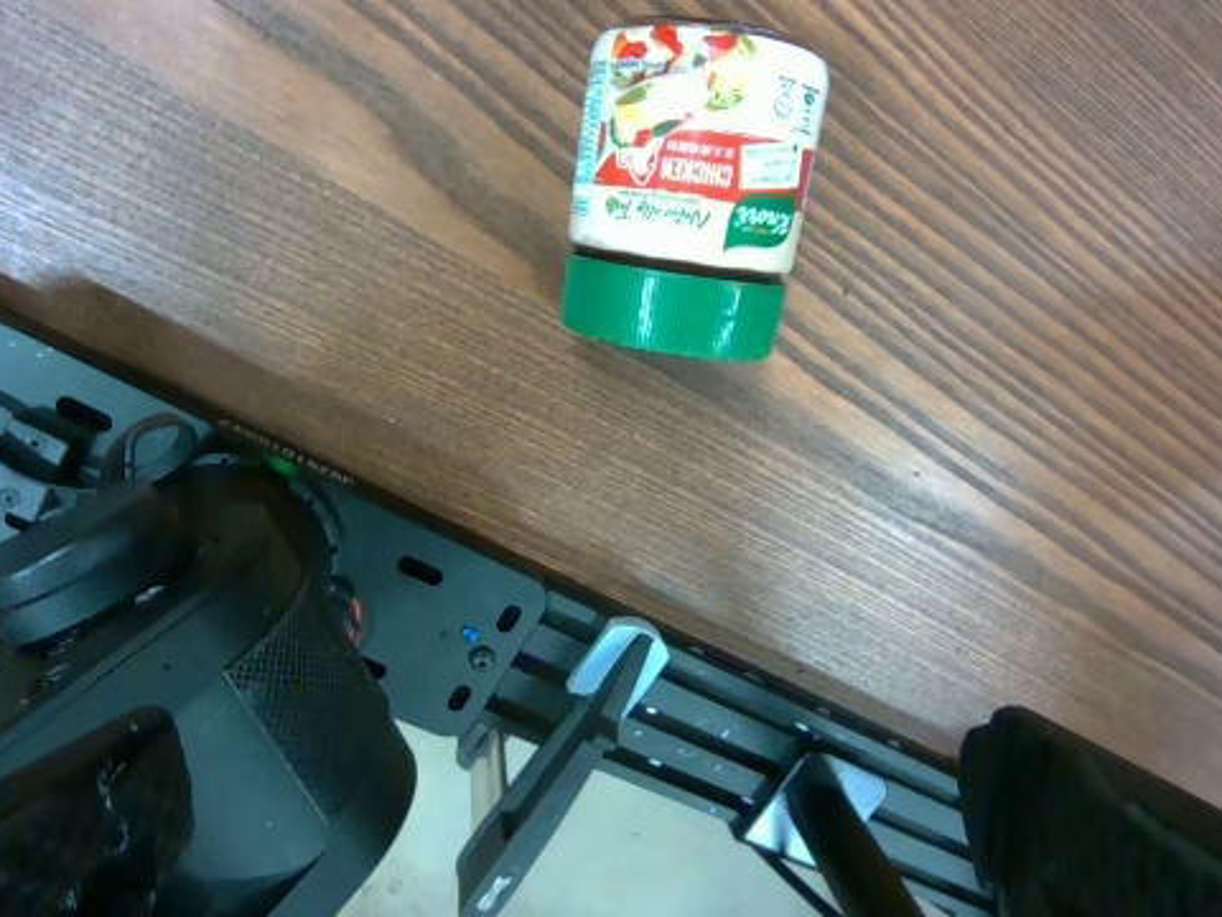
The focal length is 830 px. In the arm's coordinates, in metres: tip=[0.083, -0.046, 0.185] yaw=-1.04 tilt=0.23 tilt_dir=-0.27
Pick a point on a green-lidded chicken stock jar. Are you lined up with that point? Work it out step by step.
Green-lidded chicken stock jar: at (706, 90)
Spot straight below the gripper: (492, 384)
Gap right in the image ≈ 0.052 m
Gap up in the image ≈ 0.088 m
Image right, in the arm's axes = (cos(yaw), sin(yaw)) = (cos(-1.04), sin(-1.04)) = (0.506, -0.862)
Image up, in the arm's axes = (-sin(yaw), cos(yaw)) = (0.862, 0.506)
Move = gap right × image right + gap up × image up = 0.052 × (0.506, -0.862) + 0.088 × (0.862, 0.506) = (0.102, 0.000) m
Goal = tip + move = (0.083, -0.046) + (0.102, 0.000) = (0.185, -0.046) m
Length of the move = √(0.102² + 0.000²) = 0.102 m
Lined up (within 0.02 m)? 0.102 ≥ 0.02, so no
